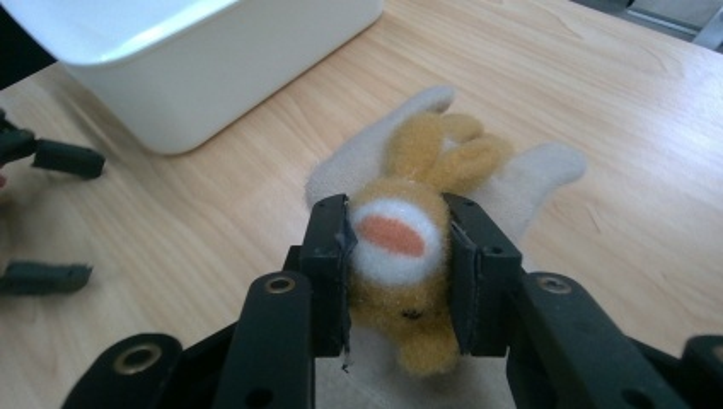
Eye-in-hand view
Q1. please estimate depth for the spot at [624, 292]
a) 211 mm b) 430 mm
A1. a) 211 mm

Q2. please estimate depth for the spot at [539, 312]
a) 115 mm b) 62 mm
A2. b) 62 mm

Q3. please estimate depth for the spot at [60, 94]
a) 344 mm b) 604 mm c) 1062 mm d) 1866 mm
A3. a) 344 mm

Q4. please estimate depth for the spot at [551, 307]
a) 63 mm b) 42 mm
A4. a) 63 mm

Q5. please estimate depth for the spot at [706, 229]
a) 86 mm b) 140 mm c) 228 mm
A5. c) 228 mm

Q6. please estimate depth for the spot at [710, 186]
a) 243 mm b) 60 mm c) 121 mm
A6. a) 243 mm

